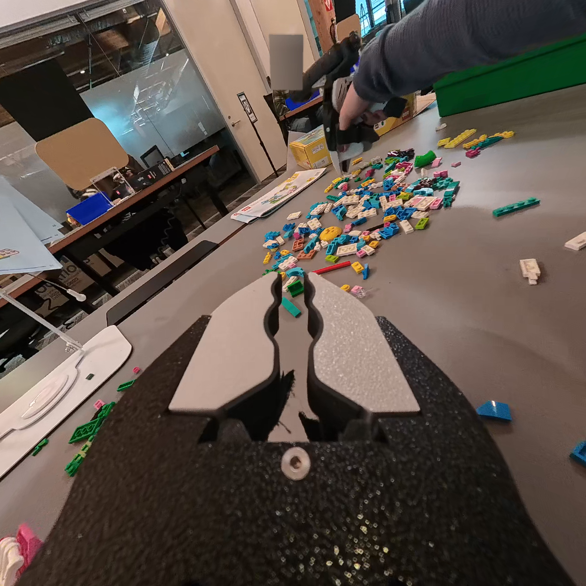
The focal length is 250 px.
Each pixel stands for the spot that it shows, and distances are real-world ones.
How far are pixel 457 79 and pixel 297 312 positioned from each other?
515mm

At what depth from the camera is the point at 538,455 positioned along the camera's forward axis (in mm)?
109

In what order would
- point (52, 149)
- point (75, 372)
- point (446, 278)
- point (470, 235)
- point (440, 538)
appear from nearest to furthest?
point (440, 538), point (446, 278), point (470, 235), point (75, 372), point (52, 149)

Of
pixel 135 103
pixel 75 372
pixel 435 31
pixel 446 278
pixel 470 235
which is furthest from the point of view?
pixel 135 103

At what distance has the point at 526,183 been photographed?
24.3 centimetres

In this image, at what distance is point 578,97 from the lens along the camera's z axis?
31.8 centimetres

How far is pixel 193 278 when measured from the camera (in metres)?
0.443

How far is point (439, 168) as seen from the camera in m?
0.345

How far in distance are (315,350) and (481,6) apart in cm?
35.3

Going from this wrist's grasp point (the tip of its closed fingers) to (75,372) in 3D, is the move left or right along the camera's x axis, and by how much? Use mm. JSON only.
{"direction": "left", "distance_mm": 312}

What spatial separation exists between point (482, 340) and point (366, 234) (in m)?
0.177

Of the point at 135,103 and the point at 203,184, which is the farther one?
the point at 135,103

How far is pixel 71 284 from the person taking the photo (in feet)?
10.554

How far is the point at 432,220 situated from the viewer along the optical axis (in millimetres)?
264

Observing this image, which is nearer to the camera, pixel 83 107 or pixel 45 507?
pixel 45 507

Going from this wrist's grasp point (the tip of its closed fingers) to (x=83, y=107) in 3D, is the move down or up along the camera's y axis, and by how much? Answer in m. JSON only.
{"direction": "up", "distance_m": 0.890}

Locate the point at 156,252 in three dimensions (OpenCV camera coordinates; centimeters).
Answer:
(-89.3, -26.7, 161.0)

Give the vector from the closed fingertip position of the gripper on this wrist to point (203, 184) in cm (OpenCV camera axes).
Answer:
(-71.6, -85.7, 181.8)

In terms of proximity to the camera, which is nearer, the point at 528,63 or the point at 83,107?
the point at 528,63

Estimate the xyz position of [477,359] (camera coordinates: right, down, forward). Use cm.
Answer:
(11.1, 4.0, 14.8)

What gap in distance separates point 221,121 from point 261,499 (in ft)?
14.934

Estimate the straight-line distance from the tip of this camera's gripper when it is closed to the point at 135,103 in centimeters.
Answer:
418.4

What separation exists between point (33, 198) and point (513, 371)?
164.34 inches

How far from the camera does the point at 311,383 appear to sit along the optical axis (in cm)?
7.3

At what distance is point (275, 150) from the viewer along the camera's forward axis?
420.3 cm

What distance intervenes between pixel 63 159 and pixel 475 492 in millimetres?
1795

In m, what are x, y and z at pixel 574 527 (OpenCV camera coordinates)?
(0.106, 0.088, 0.092)
